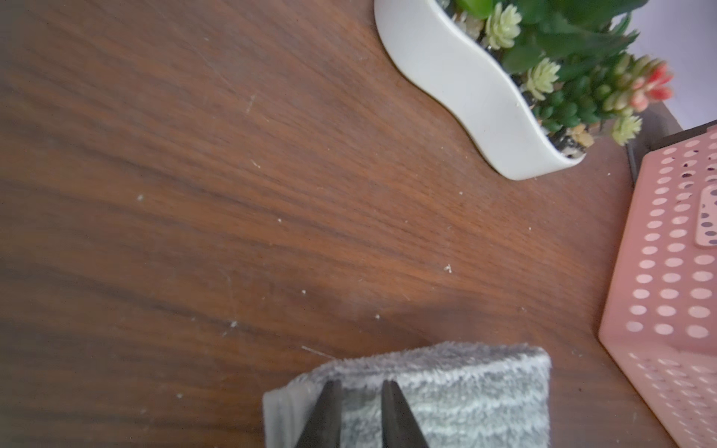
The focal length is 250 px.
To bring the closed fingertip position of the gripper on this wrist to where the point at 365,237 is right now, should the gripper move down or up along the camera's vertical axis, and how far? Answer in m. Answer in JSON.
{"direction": "up", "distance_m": 0.053}

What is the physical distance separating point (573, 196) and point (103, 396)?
1.034 ft

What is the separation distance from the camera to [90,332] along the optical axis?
0.08 m

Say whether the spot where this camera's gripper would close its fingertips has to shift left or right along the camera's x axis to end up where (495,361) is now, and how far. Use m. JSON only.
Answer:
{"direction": "right", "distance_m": 0.070}

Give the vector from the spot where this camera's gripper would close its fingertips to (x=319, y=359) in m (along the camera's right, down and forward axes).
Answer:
(-0.018, -0.001, 0.018)

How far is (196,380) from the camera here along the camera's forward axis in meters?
0.09

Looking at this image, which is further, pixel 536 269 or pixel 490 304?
pixel 536 269

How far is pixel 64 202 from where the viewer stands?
0.09 m

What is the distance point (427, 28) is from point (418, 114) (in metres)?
0.04

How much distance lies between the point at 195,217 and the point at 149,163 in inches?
0.98

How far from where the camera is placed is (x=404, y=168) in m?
0.15

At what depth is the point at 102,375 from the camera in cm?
8.3

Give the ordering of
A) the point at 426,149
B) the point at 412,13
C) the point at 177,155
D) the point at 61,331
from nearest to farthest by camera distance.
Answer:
the point at 61,331
the point at 177,155
the point at 412,13
the point at 426,149

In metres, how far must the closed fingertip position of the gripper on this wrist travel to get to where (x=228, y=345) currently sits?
0.05

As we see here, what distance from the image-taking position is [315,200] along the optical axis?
0.12m

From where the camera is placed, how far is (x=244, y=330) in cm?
10.3

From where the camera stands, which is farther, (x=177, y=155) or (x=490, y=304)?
(x=490, y=304)

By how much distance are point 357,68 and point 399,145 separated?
0.155ft

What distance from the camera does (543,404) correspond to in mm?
137

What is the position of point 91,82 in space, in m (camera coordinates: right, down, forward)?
(-0.100, -0.057, 0.094)

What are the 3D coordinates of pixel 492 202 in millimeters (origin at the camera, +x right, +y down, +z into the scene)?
(93, -26, 175)

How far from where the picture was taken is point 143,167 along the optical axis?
9.7 cm

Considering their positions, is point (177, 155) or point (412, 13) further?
point (412, 13)

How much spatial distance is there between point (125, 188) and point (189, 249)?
0.098 feet

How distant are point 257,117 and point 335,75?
0.165 feet

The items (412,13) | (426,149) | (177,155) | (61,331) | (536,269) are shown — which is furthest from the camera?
(536,269)

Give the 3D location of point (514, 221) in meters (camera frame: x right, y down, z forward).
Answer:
(0.113, -0.014, 0.182)
